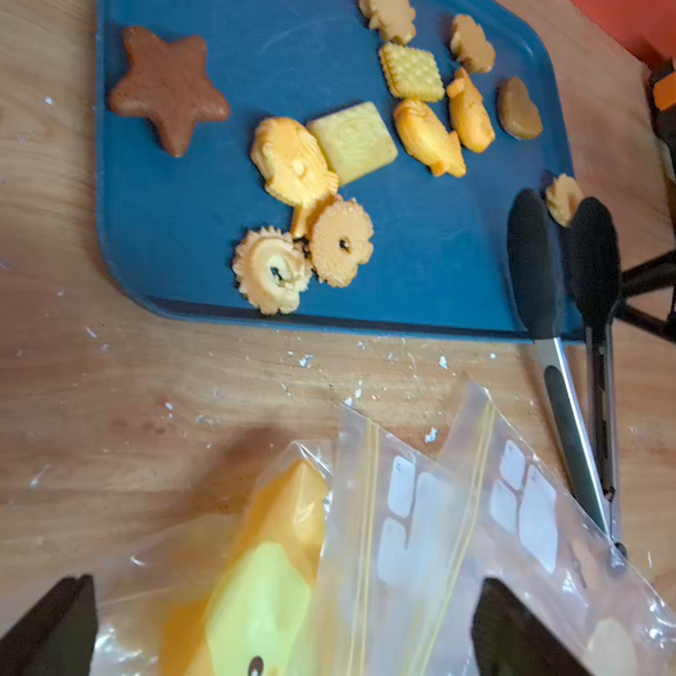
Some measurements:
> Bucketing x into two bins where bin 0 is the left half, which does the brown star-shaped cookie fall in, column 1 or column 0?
column 0
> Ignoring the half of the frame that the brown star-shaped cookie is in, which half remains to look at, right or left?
right
